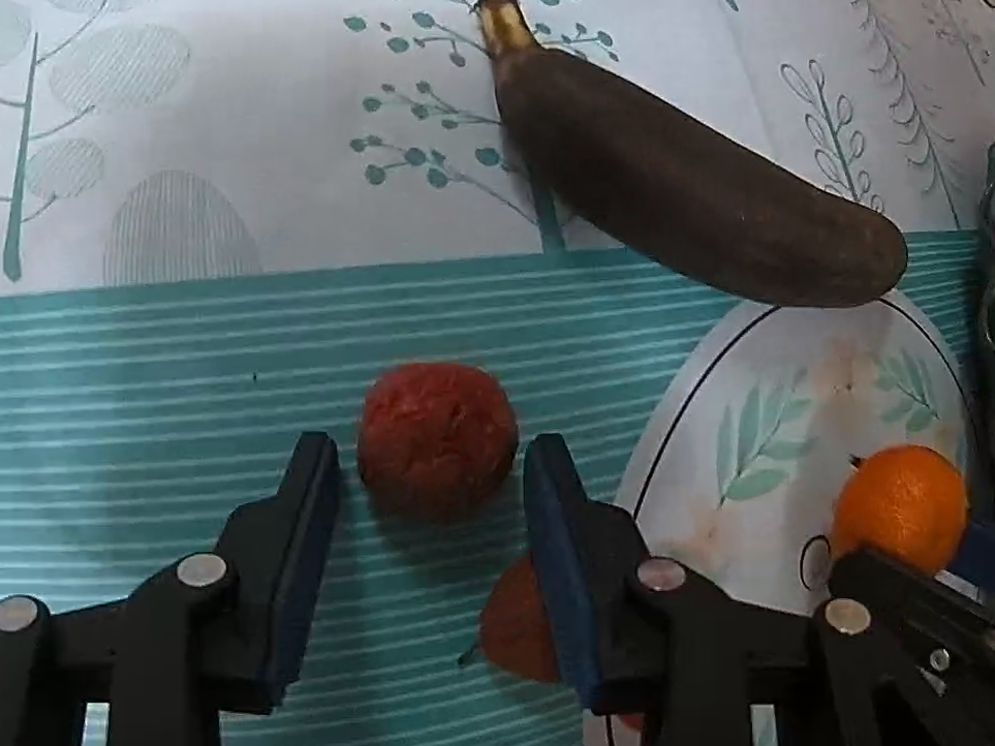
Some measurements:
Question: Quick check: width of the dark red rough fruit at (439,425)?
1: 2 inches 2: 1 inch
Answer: 2

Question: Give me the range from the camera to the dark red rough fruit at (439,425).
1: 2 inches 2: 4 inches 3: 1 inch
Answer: 2

